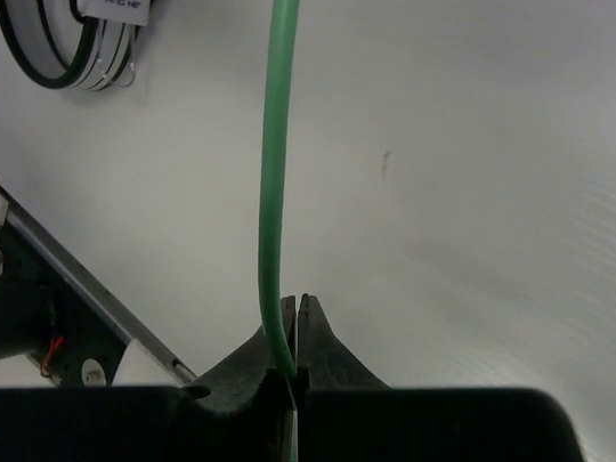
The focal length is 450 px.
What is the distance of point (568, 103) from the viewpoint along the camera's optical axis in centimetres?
18.5

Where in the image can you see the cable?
[276,177]

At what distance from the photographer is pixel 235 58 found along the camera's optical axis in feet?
0.909

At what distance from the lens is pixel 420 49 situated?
8.55 inches

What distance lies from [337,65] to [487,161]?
3.72 inches

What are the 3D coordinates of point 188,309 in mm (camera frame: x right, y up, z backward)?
(-81, -53, -305)

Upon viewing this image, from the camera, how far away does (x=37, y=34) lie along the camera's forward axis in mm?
354

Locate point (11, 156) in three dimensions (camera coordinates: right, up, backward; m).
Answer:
(-0.272, 0.068, -0.418)

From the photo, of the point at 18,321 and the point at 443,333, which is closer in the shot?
the point at 443,333

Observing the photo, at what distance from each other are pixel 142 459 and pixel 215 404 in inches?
1.41

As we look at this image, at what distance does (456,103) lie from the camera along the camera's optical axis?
0.209m

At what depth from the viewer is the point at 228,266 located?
285mm

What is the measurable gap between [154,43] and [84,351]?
9.56 inches

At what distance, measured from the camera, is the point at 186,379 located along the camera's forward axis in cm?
30.9

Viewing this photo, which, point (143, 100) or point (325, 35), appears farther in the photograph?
point (143, 100)

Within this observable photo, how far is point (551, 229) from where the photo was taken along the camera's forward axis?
0.620ft

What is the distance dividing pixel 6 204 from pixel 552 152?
0.452m

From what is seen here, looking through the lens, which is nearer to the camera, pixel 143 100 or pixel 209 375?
pixel 209 375
